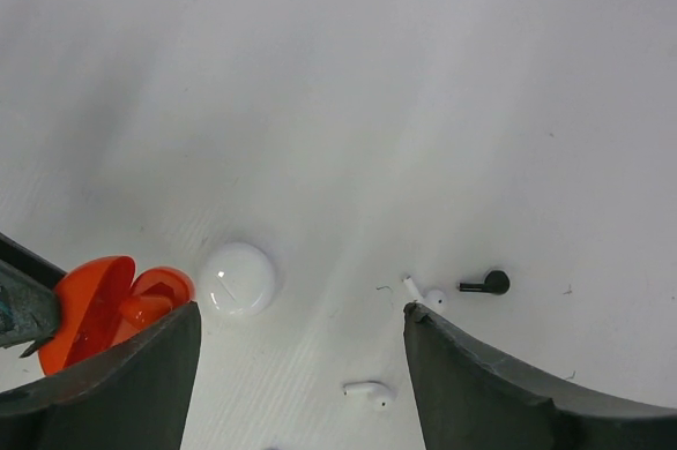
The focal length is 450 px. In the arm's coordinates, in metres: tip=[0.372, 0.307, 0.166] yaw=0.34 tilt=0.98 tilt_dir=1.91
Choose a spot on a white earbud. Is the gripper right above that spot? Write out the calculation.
White earbud: pixel (374, 391)
Where the gripper would land: (303, 306)
Gap right in the image ≈ 0.046 m
Gap up in the image ≈ -0.055 m
Image right, in the arm's axes = (cos(yaw), sin(yaw)) = (cos(0.34), sin(0.34)) = (0.943, 0.333)
Image up, in the arm's axes = (-sin(yaw), cos(yaw)) = (-0.333, 0.943)
Move = gap right · image right + gap up · image up = 0.046 · (0.943, 0.333) + (-0.055) · (-0.333, 0.943) = (0.062, -0.037) m
Goal = tip + move = (0.372, 0.307) + (0.062, -0.037) = (0.434, 0.270) m
Distance to move = √(0.062² + (-0.037)²) = 0.072 m
Lined up (within 0.02 m)? 0.072 ≥ 0.02, so no
